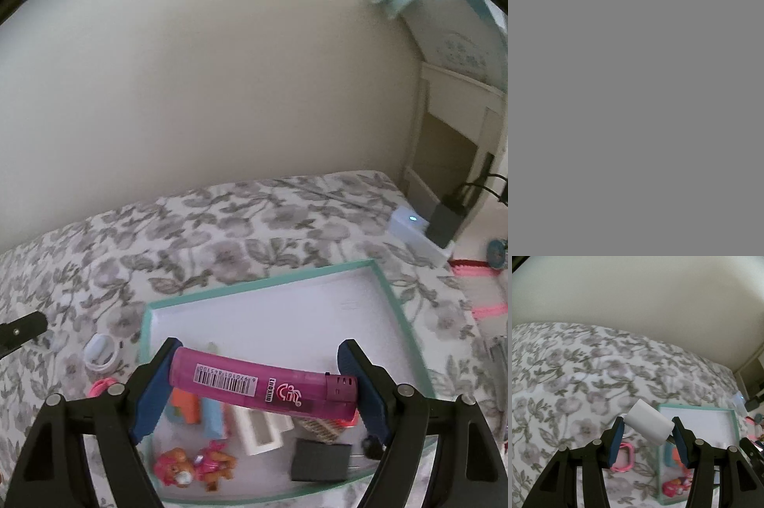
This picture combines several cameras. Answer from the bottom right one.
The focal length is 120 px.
Depth of the white plastic cylinder at column 650, row 424 from the viewer?
a: 3.0 cm b: 5.4 cm c: 9.8 cm
Answer:
c
Pick the nearer of the spot at pixel column 663, row 465 and the spot at pixel column 555, row 349.
a: the spot at pixel column 555, row 349 b: the spot at pixel column 663, row 465
Answer:
b
what is distance between the spot at pixel column 618, row 397 and the white plastic cylinder at column 650, row 424
a: 41.1 cm b: 18.9 cm
Answer:
b
What depth would a depth sensor at the camera report for the spot at pixel column 713, row 370?
a: 73.0 cm b: 43.9 cm
Answer:
b
What's the z-distance of the spot at pixel column 639, row 472 from the camera?
a: 4.0 cm b: 1.8 cm c: 8.7 cm d: 19.2 cm
Answer:
d
Please report the distance between the lens and the spot at pixel column 618, row 397.
a: 27.8 cm b: 42.0 cm c: 12.2 cm d: 18.4 cm
Answer:
a
Determine whether the spot at pixel column 645, row 377 is located at a distance greater than 60 cm from the camera.
a: Yes b: No
Answer:
b
